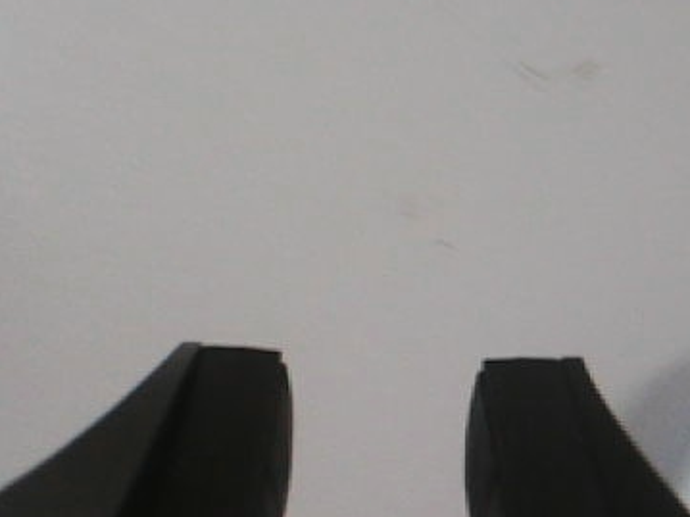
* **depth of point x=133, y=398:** 10 cm.
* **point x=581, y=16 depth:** 35 cm.
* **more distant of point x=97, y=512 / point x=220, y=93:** Point x=220, y=93.
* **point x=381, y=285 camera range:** 32 cm.
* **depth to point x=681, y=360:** 34 cm.
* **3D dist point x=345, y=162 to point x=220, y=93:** 5 cm.
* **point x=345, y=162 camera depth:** 33 cm.
